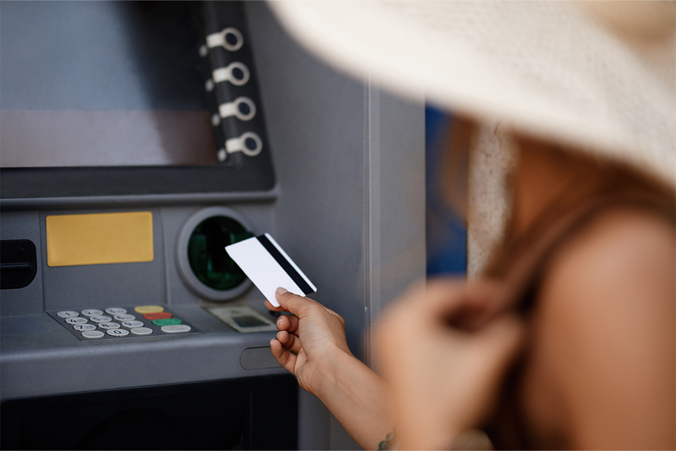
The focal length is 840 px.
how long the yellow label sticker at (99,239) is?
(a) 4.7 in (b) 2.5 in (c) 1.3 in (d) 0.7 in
a
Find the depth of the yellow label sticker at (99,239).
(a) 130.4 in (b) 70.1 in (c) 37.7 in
c
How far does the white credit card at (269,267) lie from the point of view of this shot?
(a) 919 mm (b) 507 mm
a
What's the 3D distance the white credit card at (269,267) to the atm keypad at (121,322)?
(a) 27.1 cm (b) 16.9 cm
b
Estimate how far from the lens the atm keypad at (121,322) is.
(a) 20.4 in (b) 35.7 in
b
